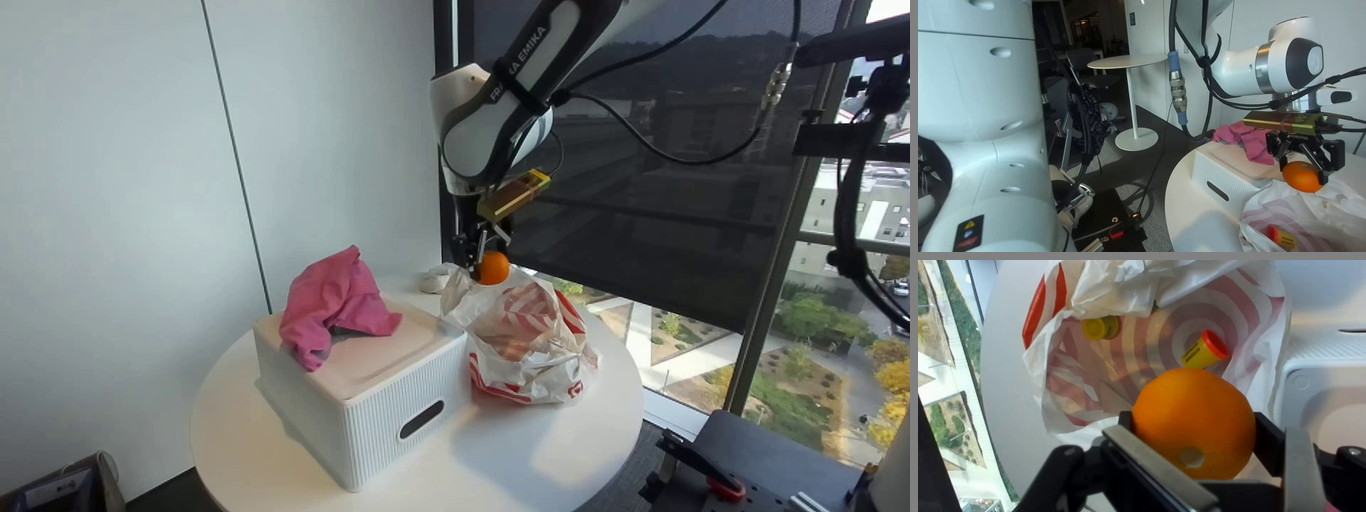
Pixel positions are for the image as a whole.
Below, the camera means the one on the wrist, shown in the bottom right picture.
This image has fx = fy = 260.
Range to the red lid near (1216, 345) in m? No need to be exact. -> It's roughly 0.35 m from the lens.
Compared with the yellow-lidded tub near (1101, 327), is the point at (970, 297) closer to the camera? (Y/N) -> N.
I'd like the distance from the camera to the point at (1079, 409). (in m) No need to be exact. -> Estimated at 0.33 m.
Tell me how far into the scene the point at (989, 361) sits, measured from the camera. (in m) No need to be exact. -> Around 0.54 m.
